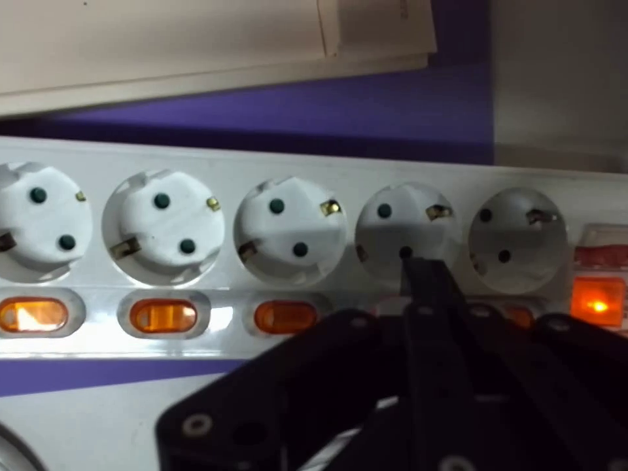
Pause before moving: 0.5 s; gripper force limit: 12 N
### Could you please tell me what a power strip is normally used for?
It is used to supply electricity to several plugged-in devices from one wall outlet.

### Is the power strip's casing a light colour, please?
Yes, its casing is white.

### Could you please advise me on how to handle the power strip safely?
Keep it dry and touch nothing metal inside the sockets.

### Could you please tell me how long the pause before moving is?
0.5 s

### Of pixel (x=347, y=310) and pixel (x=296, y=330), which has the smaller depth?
pixel (x=347, y=310)

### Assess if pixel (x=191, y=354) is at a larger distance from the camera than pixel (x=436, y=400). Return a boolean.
True

